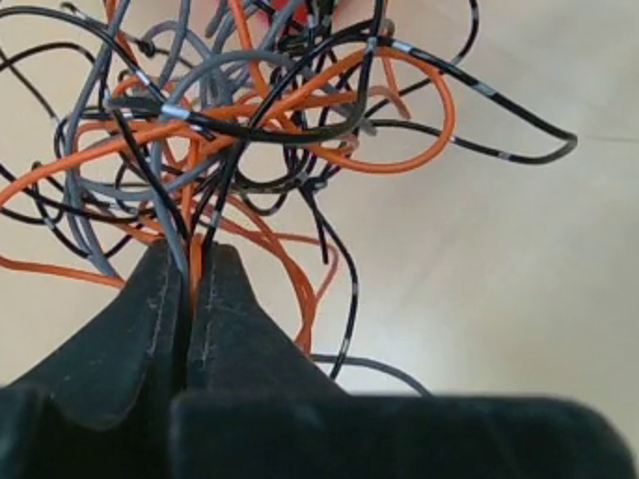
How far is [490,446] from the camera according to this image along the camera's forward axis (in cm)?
3.5

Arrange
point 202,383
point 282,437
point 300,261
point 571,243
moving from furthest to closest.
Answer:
point 300,261 > point 571,243 > point 202,383 > point 282,437

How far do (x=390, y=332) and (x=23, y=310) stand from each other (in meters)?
0.19

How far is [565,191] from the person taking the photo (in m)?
0.31

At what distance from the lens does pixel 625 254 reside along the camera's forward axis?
298 millimetres

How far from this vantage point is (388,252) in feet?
1.06

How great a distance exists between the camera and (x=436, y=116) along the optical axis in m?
0.32

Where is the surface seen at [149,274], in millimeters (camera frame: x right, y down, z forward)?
(-28, 6, 118)

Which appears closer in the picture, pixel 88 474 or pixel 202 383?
pixel 88 474

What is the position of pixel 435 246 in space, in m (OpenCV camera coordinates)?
(0.048, 0.003, 0.317)

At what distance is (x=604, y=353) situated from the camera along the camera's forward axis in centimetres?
29.7

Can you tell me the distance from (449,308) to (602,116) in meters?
0.10

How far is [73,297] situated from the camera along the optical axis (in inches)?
14.26

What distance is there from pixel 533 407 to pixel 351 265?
288 millimetres

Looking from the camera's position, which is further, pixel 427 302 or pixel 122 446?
pixel 427 302

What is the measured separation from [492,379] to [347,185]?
0.327 ft

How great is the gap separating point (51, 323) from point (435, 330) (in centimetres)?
19.1

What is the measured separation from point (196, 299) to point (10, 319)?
0.986 feet

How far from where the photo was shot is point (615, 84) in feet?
1.00

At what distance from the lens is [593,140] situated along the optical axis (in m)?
0.30

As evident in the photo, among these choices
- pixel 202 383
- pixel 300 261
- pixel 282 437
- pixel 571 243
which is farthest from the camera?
pixel 300 261

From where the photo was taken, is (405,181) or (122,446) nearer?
(122,446)

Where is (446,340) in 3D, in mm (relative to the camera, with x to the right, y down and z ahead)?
(51, 41, 312)
